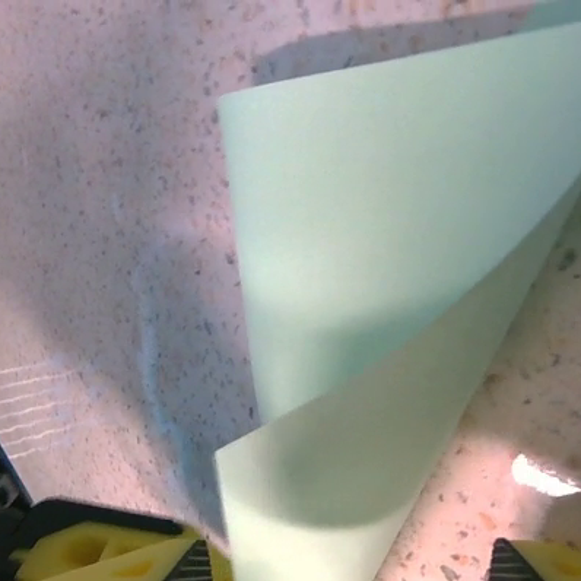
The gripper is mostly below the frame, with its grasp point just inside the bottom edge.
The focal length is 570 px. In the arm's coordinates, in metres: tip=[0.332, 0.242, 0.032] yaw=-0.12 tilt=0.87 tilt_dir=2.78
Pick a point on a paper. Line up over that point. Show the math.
Paper: pixel (403, 190)
Where the gripper would land: (448, 513)
Offset right in the image ≈ -0.008 m
Offset up in the image ≈ 0.059 m
Image right, in the arm's axes = (cos(yaw), sin(yaw)) = (cos(-0.12), sin(-0.12)) = (0.993, -0.120)
Image up, in the arm's axes = (-sin(yaw), cos(yaw)) = (0.120, 0.993)
Move = offset right · image right + offset up · image up = -0.008 · (0.993, -0.120) + 0.059 · (0.120, 0.993) = (-0.001, 0.060) m
Target = tip + move = (0.332, 0.242) + (-0.001, 0.060) = (0.331, 0.302) m
Distance to move = √((-0.001)² + 0.060²) = 0.060 m
Lined up before moving (within 0.02 m)? 0.060 ≥ 0.02, so no
